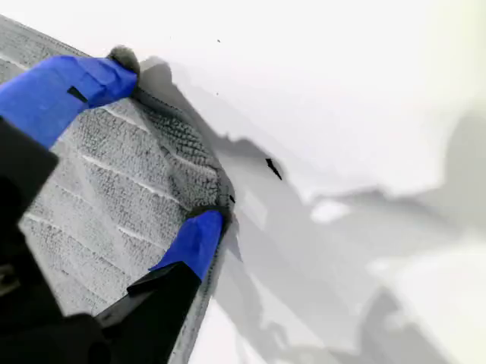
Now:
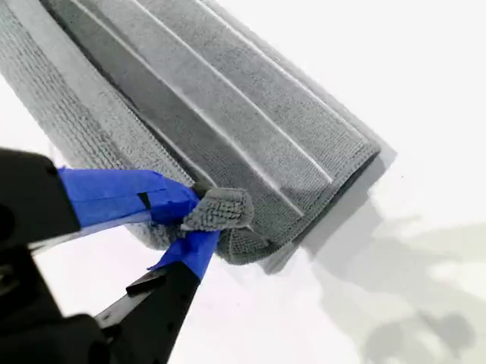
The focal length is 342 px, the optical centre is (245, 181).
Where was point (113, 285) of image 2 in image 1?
out of view
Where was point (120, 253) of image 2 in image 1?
out of view
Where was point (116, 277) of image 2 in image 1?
out of view
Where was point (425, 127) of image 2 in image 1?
out of view
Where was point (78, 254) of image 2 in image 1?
out of view
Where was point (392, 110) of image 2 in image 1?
out of view
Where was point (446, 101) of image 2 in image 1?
out of view
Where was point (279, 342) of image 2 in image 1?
out of view
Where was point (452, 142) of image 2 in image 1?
out of view
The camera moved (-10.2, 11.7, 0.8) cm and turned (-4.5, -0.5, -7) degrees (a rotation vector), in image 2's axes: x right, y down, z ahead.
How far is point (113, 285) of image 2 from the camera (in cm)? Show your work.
Same point in image 1: out of view, so can't triangulate
Estimated depth ≈ 34.3 cm
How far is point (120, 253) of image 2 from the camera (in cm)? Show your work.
Same point in image 1: out of view, so can't triangulate
Estimated depth ≈ 32.8 cm
